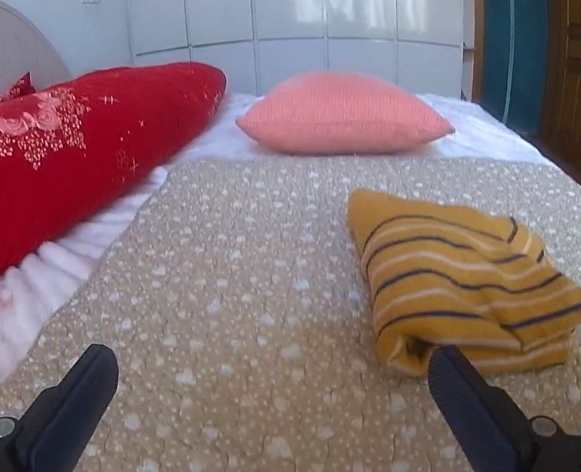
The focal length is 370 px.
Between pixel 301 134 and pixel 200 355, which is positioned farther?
pixel 301 134

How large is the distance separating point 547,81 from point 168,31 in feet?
10.089

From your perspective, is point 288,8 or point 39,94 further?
point 288,8

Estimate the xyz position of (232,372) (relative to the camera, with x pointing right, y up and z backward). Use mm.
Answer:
(-47, -113, -287)

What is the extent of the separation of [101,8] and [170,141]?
1.697m

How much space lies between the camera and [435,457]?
0.206m

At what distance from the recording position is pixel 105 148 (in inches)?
20.41

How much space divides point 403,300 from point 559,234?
0.371m

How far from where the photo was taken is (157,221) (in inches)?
20.32

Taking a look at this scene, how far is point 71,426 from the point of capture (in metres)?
0.068

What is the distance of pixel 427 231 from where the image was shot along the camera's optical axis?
31.5 cm

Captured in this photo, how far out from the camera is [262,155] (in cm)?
77.7

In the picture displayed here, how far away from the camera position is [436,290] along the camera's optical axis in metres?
0.260

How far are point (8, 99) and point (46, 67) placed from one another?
1.100 feet

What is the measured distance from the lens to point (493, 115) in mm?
2804

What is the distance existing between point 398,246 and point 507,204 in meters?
0.344

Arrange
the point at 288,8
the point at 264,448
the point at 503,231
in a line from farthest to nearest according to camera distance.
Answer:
1. the point at 288,8
2. the point at 503,231
3. the point at 264,448

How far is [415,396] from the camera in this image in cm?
25.5

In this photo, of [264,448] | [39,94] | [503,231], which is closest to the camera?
[264,448]

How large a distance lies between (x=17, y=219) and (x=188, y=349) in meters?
0.312

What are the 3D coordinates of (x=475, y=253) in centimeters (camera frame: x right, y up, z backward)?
(16.9, -1.5, -30.8)

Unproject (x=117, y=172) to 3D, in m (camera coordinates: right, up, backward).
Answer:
(-0.281, 0.104, -0.548)
